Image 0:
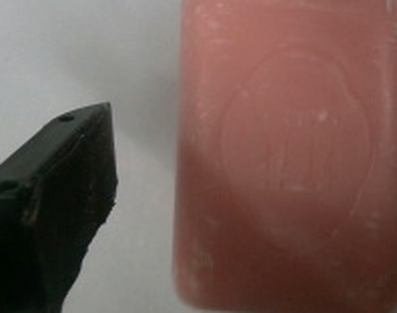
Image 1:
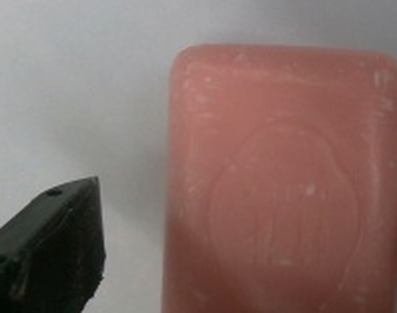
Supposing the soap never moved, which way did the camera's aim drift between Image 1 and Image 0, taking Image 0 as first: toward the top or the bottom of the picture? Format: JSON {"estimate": "the top"}
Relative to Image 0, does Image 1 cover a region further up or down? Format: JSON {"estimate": "up"}
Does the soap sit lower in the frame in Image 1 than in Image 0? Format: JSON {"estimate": "yes"}
